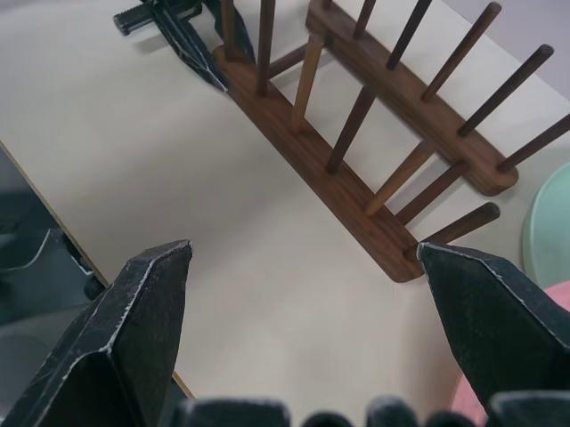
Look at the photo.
the surface at [74, 208] or the surface at [240, 135] in front = the surface at [74, 208]
Euclidean the surface at [371, 207]–the surface at [365, 380] = 4.4 in
camera depth of the surface at [365, 380] = 8.2 in
the surface at [186, 205] z distance from camera = 9.2 in
dist the surface at [186, 205] to the surface at [392, 152] = 6.3 in
depth of the surface at [392, 152] = 10.8 in
lens-to-surface at [371, 207] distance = 9.7 in
line length the surface at [74, 208] to the surface at [379, 140] = 8.8 in
